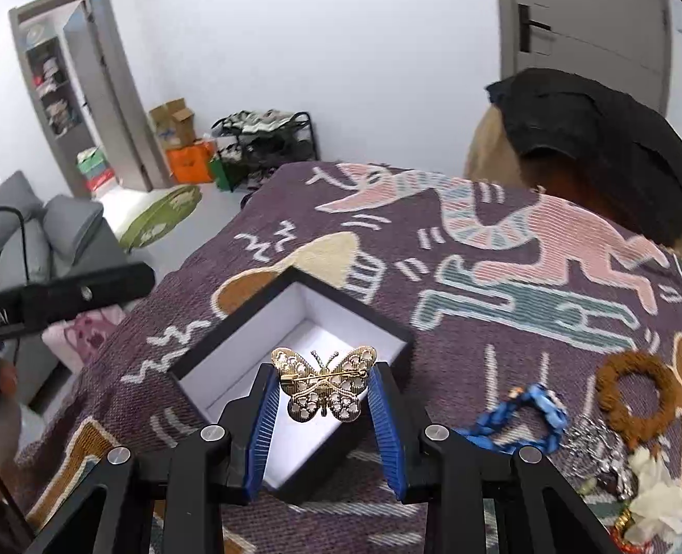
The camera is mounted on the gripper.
When pixel (294, 55) and pixel (419, 218) are compared by camera distance, the farther is pixel (294, 55).
When pixel (342, 317) and pixel (490, 278) are compared by camera distance, the farther is pixel (490, 278).
When pixel (508, 133) and pixel (223, 61) are compared by camera distance, the farther is pixel (223, 61).
Pixel (249, 516) lies at roughly 6.0 inches from the camera.
The vector from pixel (490, 278) to pixel (419, 218) has a length of 4.5 inches.
